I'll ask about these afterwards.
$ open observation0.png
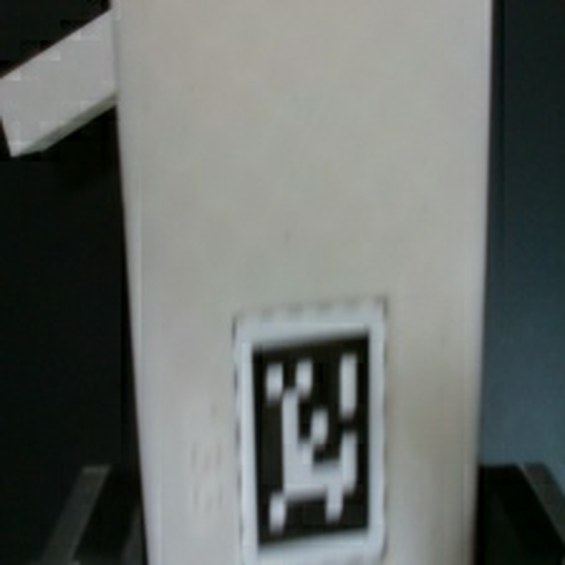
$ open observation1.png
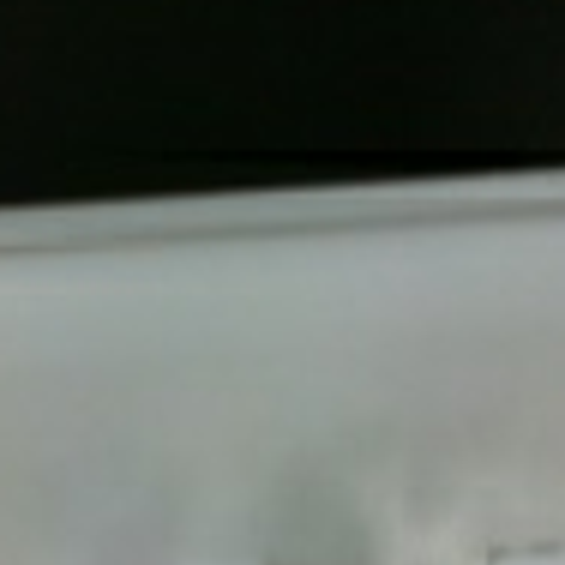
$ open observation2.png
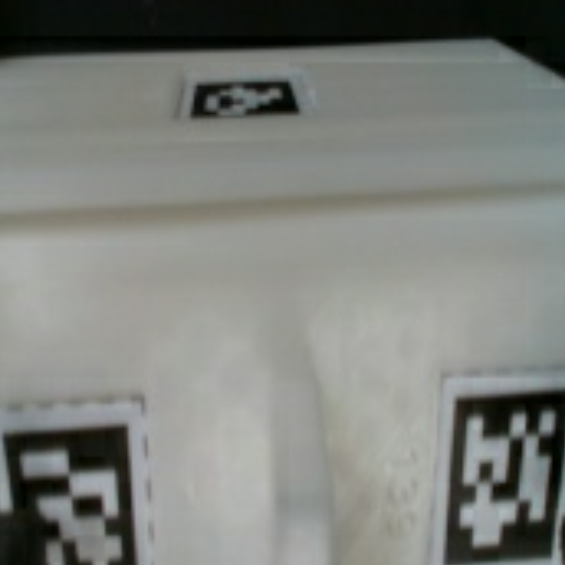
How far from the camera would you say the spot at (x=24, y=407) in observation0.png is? about 23.9 cm
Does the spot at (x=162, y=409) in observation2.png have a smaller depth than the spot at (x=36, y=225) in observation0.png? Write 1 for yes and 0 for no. 1
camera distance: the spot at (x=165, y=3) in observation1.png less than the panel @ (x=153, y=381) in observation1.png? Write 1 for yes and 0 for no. 0
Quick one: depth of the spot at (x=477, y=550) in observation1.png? about 11.6 cm
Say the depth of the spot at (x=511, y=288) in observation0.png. about 24.1 cm
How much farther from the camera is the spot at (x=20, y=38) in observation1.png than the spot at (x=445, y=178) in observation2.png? 5.8 cm
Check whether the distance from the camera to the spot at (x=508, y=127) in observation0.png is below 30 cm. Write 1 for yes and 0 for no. 1
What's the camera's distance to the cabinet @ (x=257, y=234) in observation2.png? about 7.8 cm
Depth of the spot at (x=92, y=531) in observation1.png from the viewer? about 10.7 cm
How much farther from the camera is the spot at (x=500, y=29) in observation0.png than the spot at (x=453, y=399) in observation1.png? 10.9 cm
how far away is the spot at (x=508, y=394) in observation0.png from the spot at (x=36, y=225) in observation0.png about 28.6 cm
